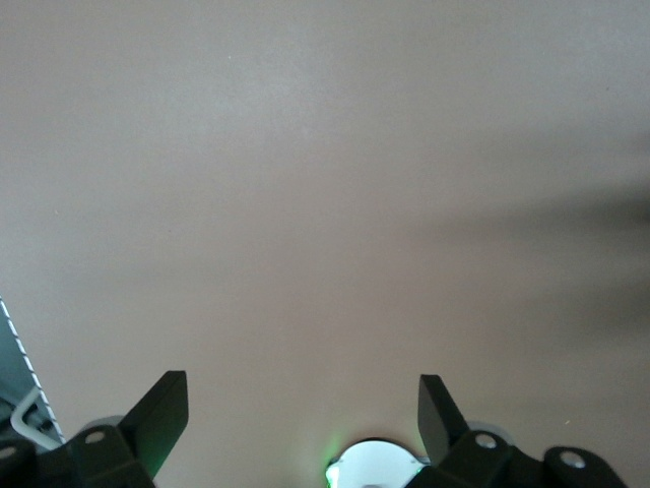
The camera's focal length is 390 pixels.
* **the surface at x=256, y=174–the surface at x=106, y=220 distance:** 265mm.
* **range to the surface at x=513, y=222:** 522mm.
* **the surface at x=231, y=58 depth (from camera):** 514mm.
